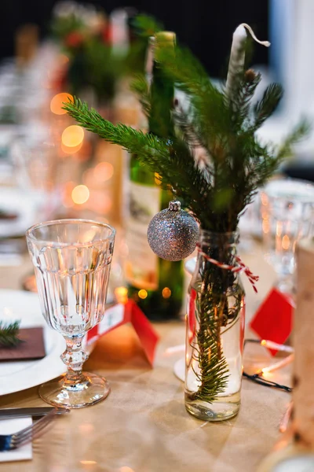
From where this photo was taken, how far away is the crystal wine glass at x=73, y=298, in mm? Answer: About 805 mm
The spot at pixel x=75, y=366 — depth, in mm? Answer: About 842 mm
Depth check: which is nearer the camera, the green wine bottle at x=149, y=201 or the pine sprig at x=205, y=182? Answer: The pine sprig
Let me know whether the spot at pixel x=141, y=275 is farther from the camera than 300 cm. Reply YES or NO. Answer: NO
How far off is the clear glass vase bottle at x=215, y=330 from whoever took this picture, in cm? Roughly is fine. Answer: About 79 cm
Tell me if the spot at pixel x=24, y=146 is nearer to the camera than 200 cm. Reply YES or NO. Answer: YES
